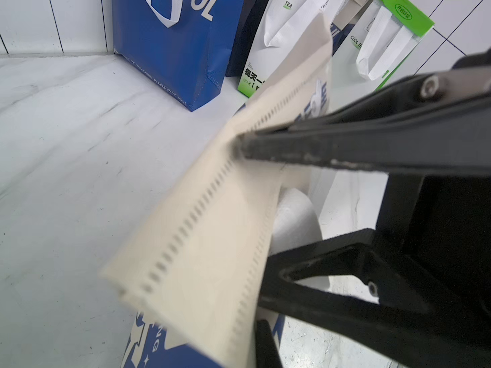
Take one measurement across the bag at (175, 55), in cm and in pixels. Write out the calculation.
True size ≈ 20.0 cm
Endpoints: (122, 55), (229, 55)
Size in the image = 229 - 122 = 107 px
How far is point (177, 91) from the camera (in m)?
0.415
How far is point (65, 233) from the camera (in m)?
0.254
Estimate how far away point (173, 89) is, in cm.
41.6
